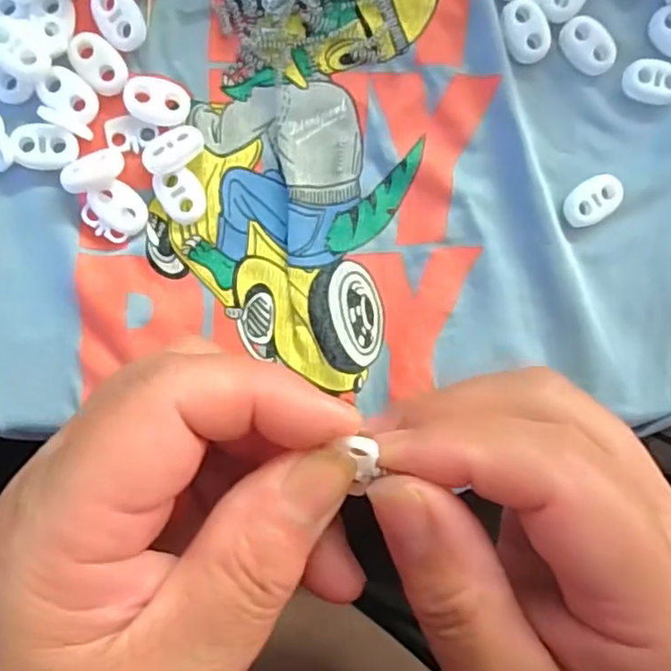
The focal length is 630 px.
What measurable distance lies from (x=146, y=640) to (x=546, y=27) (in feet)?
0.758

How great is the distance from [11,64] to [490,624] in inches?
8.41

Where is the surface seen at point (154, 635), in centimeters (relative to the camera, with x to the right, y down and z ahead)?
(-3.5, 5.8, 11.9)

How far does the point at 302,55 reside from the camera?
22.3 centimetres

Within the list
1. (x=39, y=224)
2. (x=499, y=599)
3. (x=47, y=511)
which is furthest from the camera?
(x=39, y=224)

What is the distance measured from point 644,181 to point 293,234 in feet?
0.437

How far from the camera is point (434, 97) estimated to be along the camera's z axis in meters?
0.231

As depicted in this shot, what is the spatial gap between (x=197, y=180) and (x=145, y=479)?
0.133m

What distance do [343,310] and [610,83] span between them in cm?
13.0

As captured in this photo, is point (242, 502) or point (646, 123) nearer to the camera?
point (242, 502)

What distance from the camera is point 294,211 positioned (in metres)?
0.226

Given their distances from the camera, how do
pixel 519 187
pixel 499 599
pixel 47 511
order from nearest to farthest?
pixel 47 511 → pixel 499 599 → pixel 519 187

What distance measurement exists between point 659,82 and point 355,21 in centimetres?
11.3

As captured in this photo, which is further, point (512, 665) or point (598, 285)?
point (598, 285)

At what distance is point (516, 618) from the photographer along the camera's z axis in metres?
0.134

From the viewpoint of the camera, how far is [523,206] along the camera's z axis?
235mm

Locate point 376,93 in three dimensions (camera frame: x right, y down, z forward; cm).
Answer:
(1.4, -8.8, 22.9)

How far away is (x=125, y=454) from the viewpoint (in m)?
0.113

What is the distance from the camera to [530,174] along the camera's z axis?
0.233 metres

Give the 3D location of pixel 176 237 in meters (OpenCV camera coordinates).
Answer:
(-0.057, -0.035, 0.218)

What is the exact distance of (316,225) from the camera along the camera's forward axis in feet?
0.748

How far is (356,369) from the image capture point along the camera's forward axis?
0.231 meters

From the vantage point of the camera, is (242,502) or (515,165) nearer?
(242,502)
